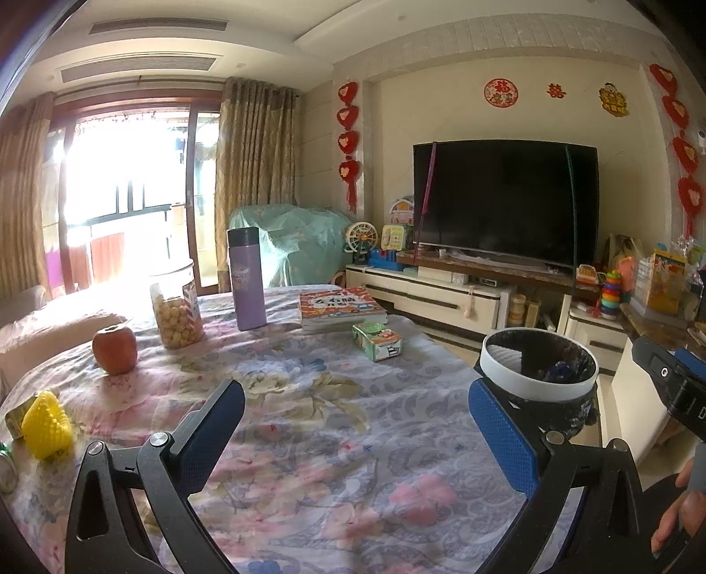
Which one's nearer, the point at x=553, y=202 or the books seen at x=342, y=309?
the books seen at x=342, y=309
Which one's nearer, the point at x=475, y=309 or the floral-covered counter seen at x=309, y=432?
the floral-covered counter seen at x=309, y=432
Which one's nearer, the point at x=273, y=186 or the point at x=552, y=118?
the point at x=552, y=118
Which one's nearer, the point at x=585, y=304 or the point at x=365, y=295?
the point at x=365, y=295
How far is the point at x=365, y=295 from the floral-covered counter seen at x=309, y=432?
37.6 cm
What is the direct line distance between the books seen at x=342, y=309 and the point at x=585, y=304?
128.0 cm
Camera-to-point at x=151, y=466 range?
4.7 cm
